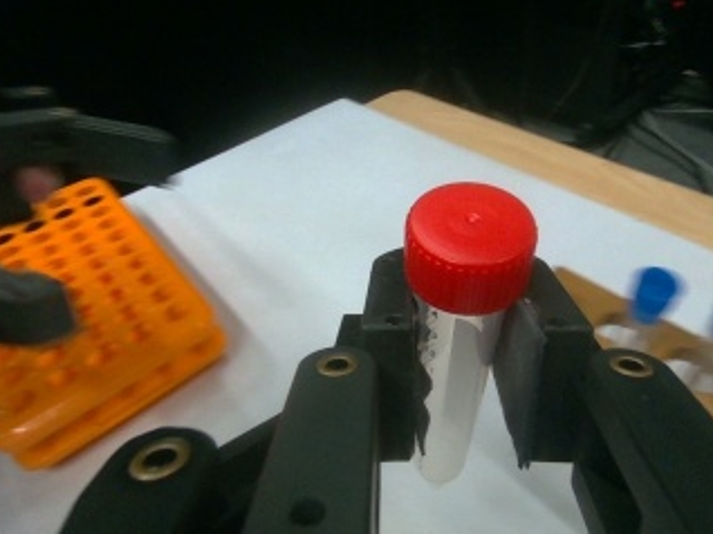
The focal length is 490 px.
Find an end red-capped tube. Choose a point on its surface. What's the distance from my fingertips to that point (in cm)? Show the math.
Where the fingertips would meet: pixel (445, 301), depth ≈ 11.2 cm
End red-capped tube: pixel (469, 225), depth ≈ 7.6 cm
Forward = object depth - fingertip depth = 7.6 - 11.2 = -3.6 cm
Right of the fingertips ≈ 0.1 cm
Down from the fingertips ≈ -1.4 cm
Straight-line distance = sqrt(forward^2 + right^2 + down^2) = sqrt((-3.6)^2 + 0.1^2 + (-1.4)^2) = 3.9 cm
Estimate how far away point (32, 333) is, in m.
0.151
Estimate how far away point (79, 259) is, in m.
0.344
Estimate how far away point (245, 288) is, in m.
0.377
